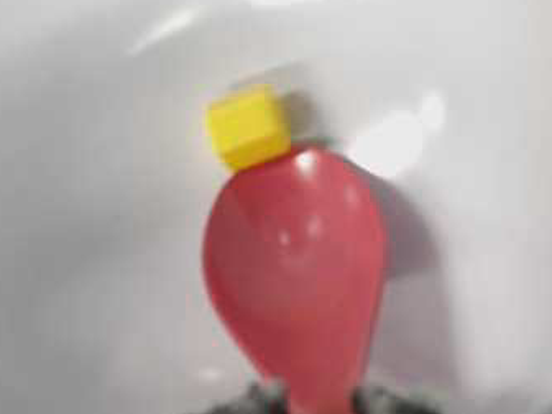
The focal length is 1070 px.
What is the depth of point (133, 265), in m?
0.232
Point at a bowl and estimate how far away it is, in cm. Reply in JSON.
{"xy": [17, 201], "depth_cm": 22.5}
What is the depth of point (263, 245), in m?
0.217
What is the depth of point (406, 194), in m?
0.222
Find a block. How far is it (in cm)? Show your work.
Location: (248, 127)
Edge pixels: (213, 141), (285, 115)
Apparent span = √((285 − 213)² + (141 − 115)²) = 77 px
Physical span ≈ 1.6 cm
Distance from the camera = focal length × physical span / apparent span = 1070 × 1.6 / 77 = 22.2 cm
